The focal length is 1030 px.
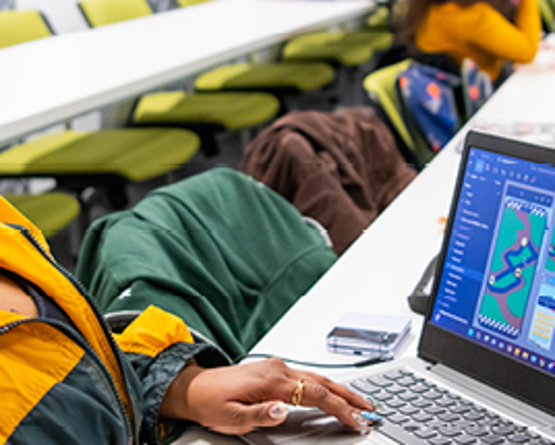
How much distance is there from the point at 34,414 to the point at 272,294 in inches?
34.4

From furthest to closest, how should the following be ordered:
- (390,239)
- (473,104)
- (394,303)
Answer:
(473,104)
(390,239)
(394,303)

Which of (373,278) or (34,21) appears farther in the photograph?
(34,21)

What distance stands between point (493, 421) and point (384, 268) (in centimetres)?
61

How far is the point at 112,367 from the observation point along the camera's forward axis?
1046mm

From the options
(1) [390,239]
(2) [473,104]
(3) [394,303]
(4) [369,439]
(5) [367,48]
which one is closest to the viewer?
(4) [369,439]

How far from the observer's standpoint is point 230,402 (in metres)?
1.08

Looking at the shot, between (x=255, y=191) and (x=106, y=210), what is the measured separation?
1867 mm

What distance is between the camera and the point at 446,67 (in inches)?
140

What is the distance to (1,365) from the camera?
0.83 m

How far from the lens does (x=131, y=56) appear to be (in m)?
3.31

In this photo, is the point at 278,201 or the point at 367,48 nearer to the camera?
the point at 278,201

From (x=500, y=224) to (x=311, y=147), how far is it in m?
1.05

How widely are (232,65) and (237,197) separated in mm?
4034

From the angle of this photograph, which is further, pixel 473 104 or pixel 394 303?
pixel 473 104

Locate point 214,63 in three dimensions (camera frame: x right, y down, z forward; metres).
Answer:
(-0.21, -0.53, 3.39)

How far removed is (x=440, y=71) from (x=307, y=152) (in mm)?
1223

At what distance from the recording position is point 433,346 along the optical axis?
47.4 inches

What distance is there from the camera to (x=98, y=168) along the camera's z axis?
3120 millimetres

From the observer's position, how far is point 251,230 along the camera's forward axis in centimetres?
172

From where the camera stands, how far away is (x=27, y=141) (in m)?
3.95

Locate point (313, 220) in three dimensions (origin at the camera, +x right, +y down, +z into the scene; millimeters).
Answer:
(71, -4, 2020)

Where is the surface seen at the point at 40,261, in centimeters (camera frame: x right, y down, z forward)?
(-24, 4, 102)
